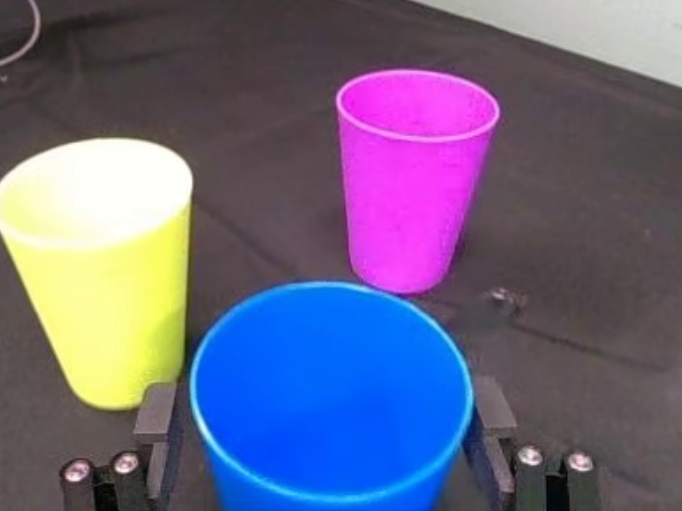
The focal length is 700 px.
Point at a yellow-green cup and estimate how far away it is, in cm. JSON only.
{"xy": [90, 215], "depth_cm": 25.4}
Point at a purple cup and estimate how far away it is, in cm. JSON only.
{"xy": [416, 215], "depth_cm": 26.7}
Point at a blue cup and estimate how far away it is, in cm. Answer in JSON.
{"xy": [333, 392], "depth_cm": 19.7}
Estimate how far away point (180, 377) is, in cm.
26.3
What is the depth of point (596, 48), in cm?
78.7
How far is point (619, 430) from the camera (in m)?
0.239
